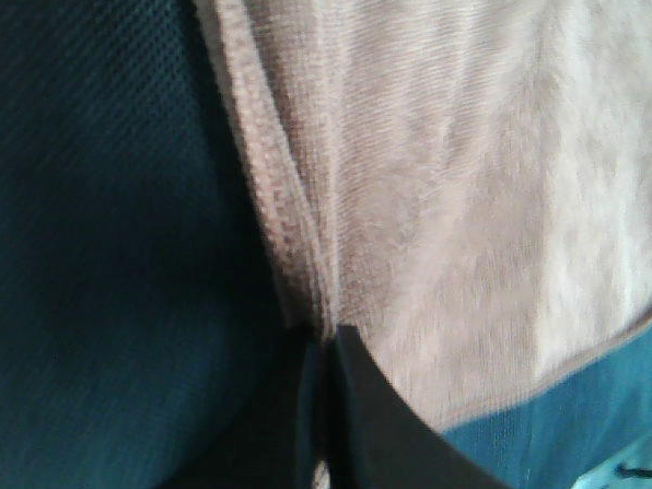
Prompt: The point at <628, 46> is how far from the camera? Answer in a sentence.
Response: From the viewpoint of this photo, the point at <628, 46> is 0.213 m away.

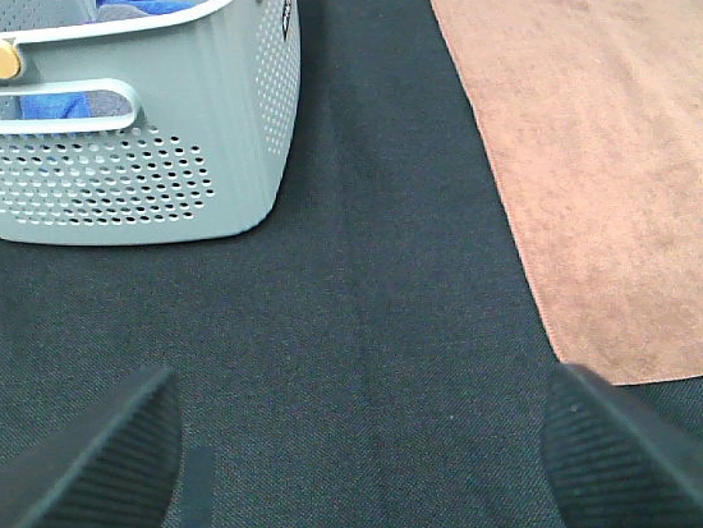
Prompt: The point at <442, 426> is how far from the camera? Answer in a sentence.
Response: From the viewpoint of this photo, the point at <442, 426> is 0.376 m away.

